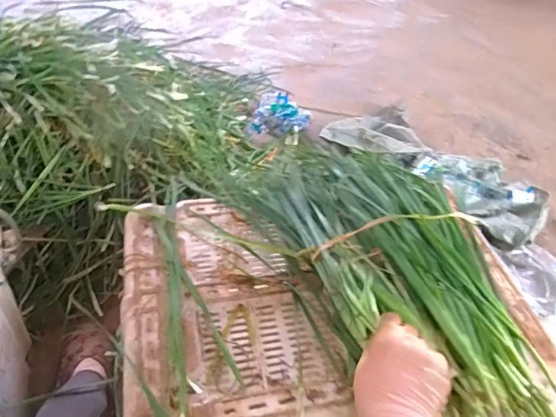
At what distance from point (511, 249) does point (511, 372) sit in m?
0.77

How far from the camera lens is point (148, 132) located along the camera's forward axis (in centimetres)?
109.8

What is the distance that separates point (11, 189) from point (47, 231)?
117 millimetres

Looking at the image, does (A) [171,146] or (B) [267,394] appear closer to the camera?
(B) [267,394]

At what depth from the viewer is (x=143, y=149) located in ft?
3.54

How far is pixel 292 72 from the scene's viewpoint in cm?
184.1

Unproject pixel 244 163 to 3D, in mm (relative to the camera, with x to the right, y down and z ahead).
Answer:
(-103, -138, 1369)

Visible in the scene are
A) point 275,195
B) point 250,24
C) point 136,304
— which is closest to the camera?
point 136,304

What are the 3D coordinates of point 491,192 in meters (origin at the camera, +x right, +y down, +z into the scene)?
(0.640, -0.047, 1.324)

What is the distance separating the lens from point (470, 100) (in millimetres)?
1676

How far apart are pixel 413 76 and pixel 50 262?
1.49m

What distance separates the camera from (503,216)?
4.050 ft

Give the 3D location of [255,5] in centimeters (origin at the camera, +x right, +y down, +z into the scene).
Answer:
(-11.4, -102.8, 224.0)

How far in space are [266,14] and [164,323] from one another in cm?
193.5

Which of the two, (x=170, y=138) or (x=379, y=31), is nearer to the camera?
(x=170, y=138)

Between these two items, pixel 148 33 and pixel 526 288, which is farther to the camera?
pixel 148 33

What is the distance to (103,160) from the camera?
103.6cm

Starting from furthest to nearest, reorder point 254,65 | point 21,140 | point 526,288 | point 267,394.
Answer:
point 254,65 > point 526,288 > point 21,140 > point 267,394

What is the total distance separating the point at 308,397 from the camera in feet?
1.78

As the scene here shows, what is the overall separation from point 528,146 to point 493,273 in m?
1.10

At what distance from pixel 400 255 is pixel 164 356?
1.086 ft

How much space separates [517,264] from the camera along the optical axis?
4.052 feet

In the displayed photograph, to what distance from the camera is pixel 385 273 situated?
1.833ft
